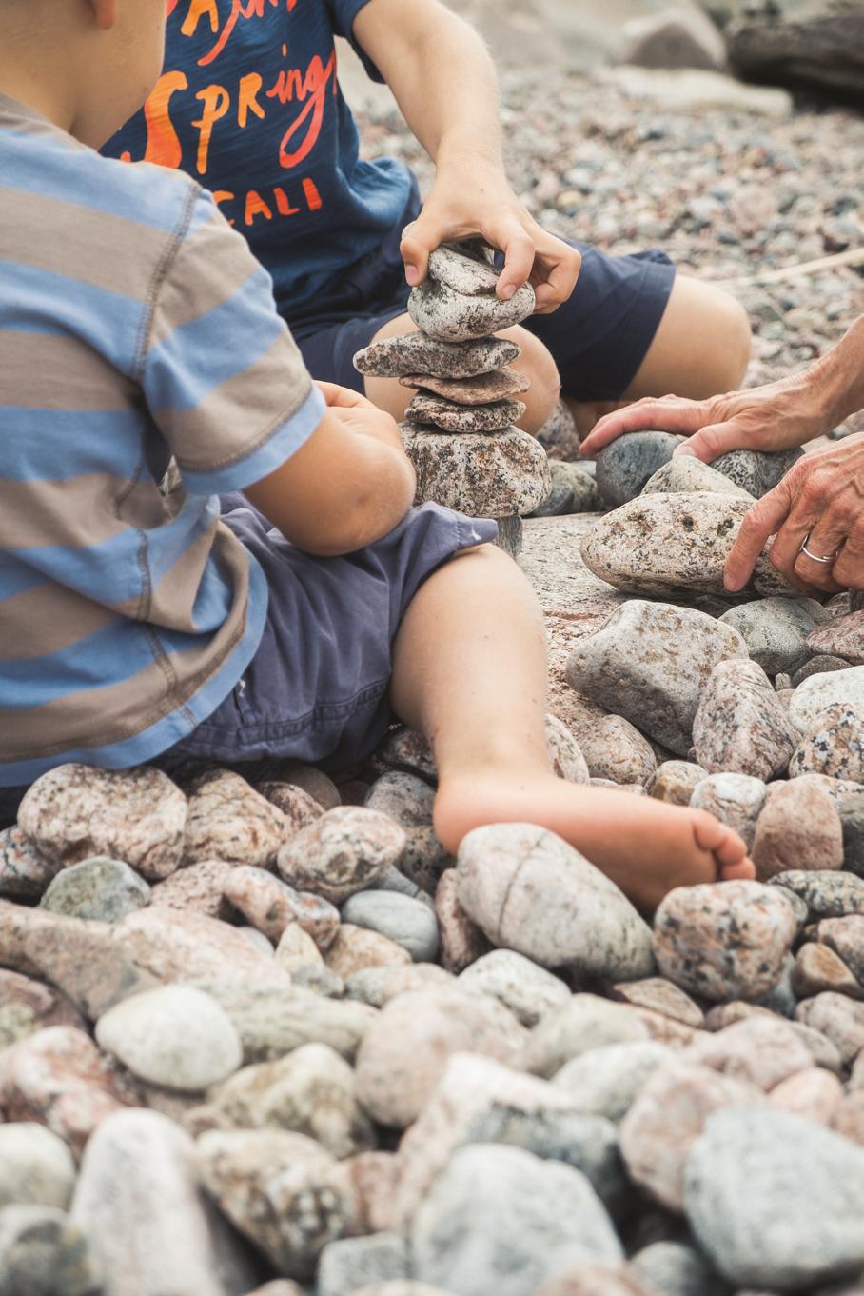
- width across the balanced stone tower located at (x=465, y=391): 94 mm.
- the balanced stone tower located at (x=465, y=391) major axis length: 176 mm.
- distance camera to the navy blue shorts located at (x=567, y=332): 1409 mm.
